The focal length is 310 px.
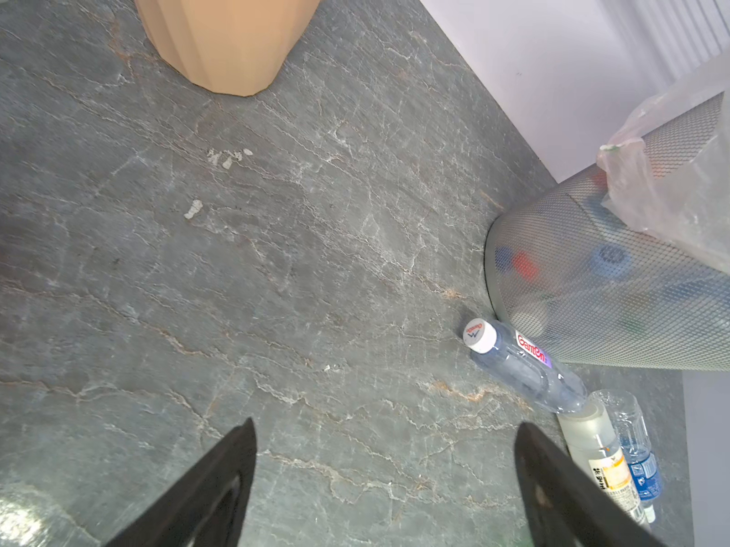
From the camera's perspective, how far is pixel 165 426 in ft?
0.685

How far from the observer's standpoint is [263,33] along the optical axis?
0.708 ft

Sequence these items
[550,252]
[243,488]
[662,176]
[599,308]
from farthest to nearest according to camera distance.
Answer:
1. [550,252]
2. [599,308]
3. [662,176]
4. [243,488]

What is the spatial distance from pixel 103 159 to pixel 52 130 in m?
0.031

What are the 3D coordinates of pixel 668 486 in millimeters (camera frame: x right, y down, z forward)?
(550, 361, 539)

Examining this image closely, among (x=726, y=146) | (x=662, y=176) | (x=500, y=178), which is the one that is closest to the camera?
(x=726, y=146)

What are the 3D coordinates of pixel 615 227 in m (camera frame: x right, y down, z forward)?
(0.228, -0.039, 0.270)

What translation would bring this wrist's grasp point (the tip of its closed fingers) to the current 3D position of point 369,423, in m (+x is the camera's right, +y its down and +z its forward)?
(0.001, 0.077, 0.184)

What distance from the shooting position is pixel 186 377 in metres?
0.220

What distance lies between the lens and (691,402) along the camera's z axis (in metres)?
0.715

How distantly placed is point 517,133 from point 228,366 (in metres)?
0.567

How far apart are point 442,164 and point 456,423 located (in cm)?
30.1

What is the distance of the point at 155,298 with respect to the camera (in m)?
0.222

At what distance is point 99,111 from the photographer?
0.229 meters

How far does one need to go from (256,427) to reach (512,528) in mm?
304

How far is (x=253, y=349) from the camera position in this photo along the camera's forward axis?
0.805 feet

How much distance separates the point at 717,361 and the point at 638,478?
238 mm

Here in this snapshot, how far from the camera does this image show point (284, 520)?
230mm

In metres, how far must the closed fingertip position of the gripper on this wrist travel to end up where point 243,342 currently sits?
0.177

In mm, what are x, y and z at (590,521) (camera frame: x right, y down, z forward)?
(45, 46, 60)

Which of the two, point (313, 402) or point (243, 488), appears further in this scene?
point (313, 402)

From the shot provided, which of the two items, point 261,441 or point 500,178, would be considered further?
point 500,178

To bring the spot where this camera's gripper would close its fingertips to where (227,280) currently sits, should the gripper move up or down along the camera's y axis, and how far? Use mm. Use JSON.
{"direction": "up", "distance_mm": 45}

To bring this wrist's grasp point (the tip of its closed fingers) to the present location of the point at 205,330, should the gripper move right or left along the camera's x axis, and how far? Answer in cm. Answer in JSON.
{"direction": "left", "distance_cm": 12.0}

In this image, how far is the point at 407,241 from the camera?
35.0 cm

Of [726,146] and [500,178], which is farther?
[500,178]

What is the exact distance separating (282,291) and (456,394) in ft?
0.710
